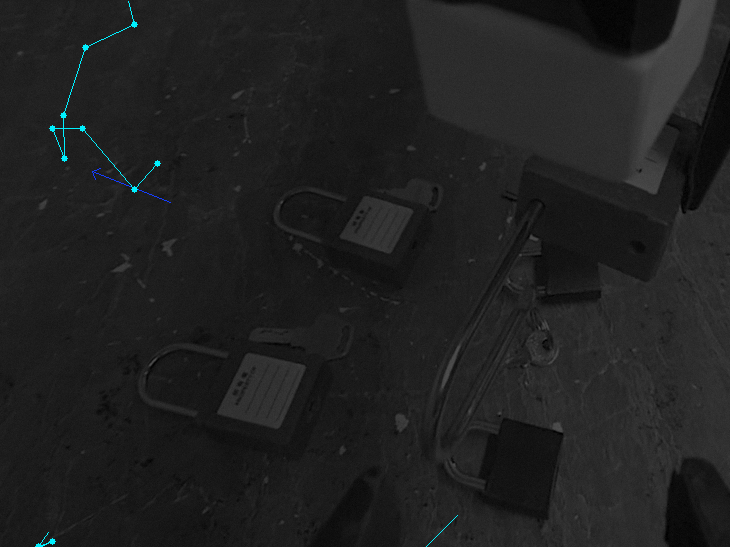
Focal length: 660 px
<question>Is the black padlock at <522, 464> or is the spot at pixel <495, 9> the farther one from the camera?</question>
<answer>black padlock at <522, 464></answer>
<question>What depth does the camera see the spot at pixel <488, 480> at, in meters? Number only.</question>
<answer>0.290</answer>
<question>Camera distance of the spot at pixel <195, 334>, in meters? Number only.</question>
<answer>0.377</answer>
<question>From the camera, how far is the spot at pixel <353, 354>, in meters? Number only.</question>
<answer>0.349</answer>
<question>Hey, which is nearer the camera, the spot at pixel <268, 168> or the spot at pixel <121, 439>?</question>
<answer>spot at pixel <121, 439></answer>
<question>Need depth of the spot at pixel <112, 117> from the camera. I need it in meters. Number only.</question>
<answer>0.477</answer>
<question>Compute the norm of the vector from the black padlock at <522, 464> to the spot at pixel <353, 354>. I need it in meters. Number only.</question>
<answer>0.100</answer>
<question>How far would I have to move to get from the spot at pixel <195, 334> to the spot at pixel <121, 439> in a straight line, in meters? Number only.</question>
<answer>0.051</answer>
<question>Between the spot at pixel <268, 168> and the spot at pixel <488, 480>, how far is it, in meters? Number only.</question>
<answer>0.222</answer>
